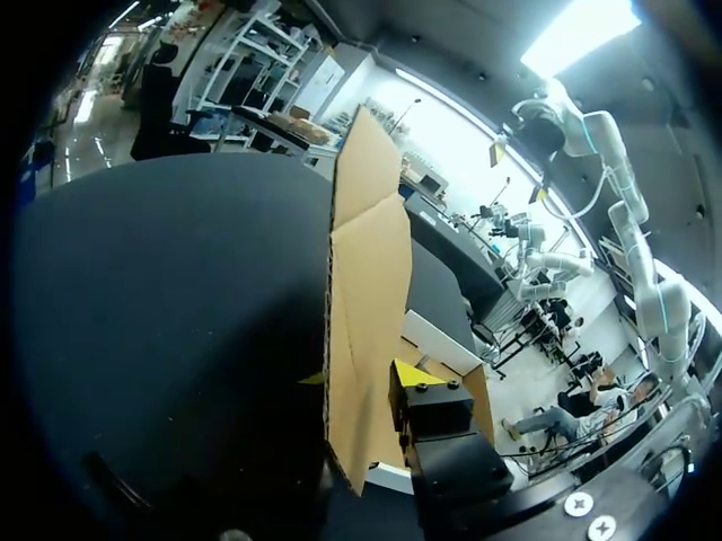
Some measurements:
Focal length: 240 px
[request] Check: point (329,118) nearer than 7 m to camera?
[A] Yes [B] No
[reply] A
[request] More than 6.3 m between the camera and point (516,186)?
[A] Yes [B] No
[reply] B
[request] Based on this photo, what's the distance between point (533,364) and point (510,357)?
[A] 1.66 m [B] 3.09 m
[reply] A
[request] Please report the distance between the lens and point (275,109).
[A] 1.68 m [B] 4.14 m [C] 1.07 m [D] 2.64 m
[reply] D
